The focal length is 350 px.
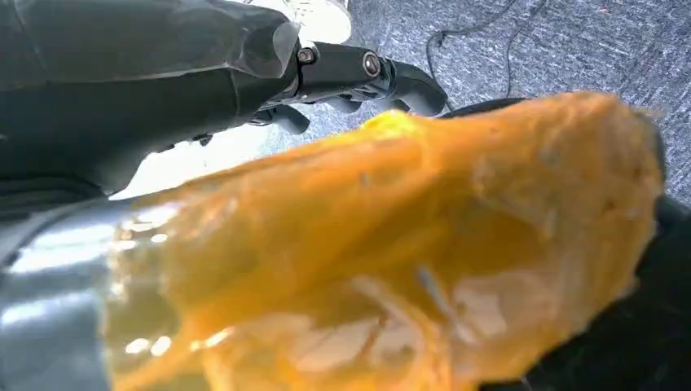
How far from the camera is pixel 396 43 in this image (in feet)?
1.961

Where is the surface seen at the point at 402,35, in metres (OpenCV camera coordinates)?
(0.085, -0.272, 0.584)

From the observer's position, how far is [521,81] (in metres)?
0.499

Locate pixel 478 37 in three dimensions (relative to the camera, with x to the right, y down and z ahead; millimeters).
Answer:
(187, -236, 510)

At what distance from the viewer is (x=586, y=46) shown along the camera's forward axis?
0.433 m

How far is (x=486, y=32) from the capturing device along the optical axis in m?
0.502

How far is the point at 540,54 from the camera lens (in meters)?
0.469

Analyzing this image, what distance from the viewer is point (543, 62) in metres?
0.470

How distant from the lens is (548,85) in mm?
479

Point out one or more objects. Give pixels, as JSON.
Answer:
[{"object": "blurred orange mass", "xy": [391, 260]}]

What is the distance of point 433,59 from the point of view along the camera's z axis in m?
0.571

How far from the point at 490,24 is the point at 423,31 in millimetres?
107
